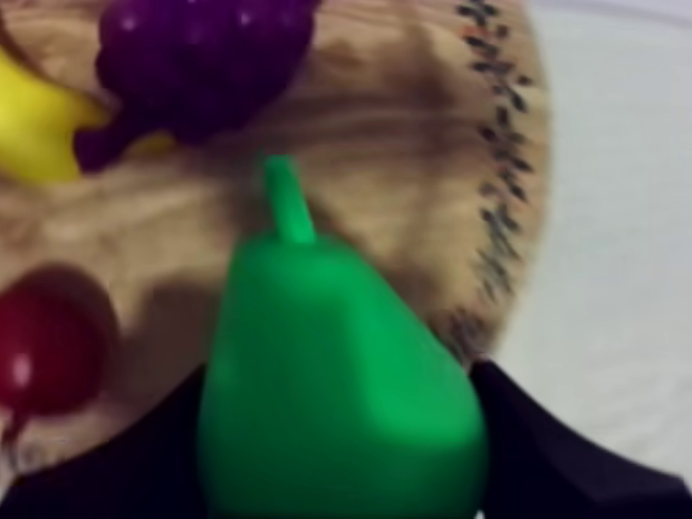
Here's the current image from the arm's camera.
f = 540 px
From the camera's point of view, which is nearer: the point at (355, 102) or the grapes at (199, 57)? Looks like the grapes at (199, 57).
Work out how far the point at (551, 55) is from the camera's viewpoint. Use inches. About 8.3 in.
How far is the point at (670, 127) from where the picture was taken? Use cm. The point at (670, 127) sits about 23.5 cm away.
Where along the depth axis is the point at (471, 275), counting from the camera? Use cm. It's roughly 19.9 cm from the lens.
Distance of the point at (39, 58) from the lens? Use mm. The depth is 160 mm.
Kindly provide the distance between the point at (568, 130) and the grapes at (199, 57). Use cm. It's about 16.1 cm.
